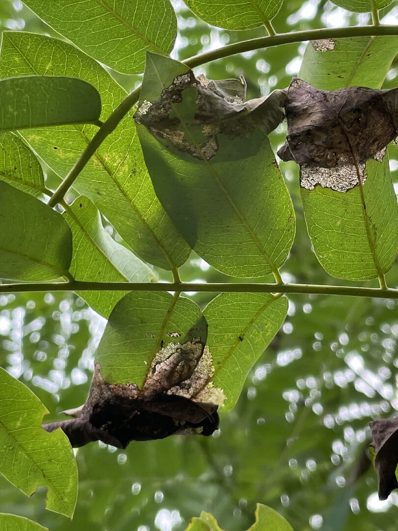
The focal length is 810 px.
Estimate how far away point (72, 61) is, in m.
0.146
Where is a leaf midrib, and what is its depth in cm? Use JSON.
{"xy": [109, 173], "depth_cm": 15.3}
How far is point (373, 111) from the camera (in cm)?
14.2
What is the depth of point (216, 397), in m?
0.164
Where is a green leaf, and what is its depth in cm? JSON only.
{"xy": [217, 179], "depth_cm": 14.1}
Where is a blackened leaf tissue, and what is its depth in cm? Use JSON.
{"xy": [151, 403], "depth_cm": 15.6}
